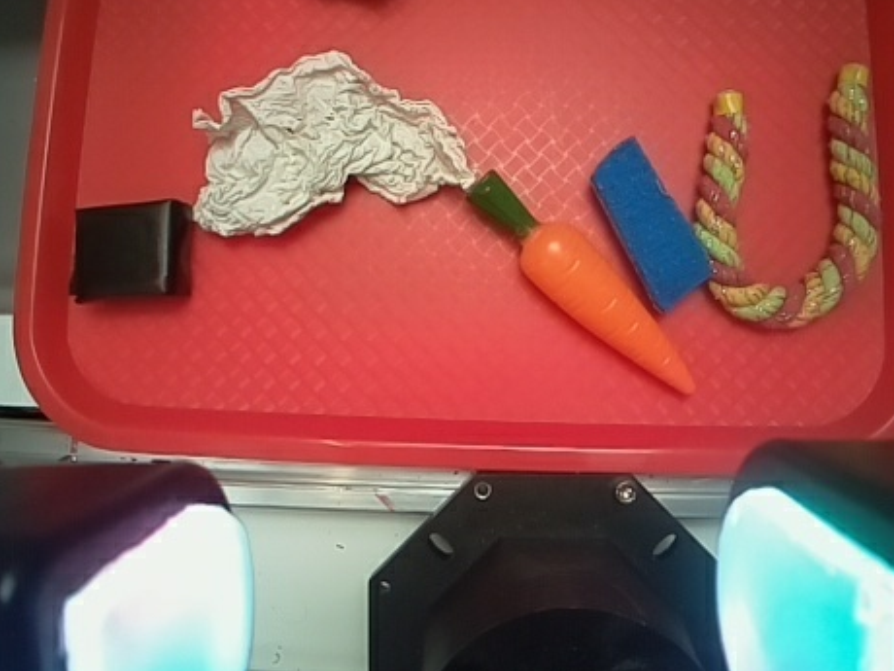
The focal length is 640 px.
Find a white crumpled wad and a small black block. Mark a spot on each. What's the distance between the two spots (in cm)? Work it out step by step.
White crumpled wad: at (315, 146), depth ≈ 29.2 cm
Small black block: at (131, 249), depth ≈ 28.9 cm
Gap in the image plane ≈ 9.7 cm
Depth gap = 29.2 - 28.9 = 0.3 cm
Distance = √(gap in the image plane² + depth gap²) = √(9.7² + 0.3²) = 9.7 cm
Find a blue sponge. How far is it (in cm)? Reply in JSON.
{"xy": [648, 222], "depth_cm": 28.4}
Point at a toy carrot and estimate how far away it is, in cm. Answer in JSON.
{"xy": [595, 292], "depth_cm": 27.7}
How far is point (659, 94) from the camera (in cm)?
30.4
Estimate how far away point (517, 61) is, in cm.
30.7
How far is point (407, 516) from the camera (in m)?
0.296
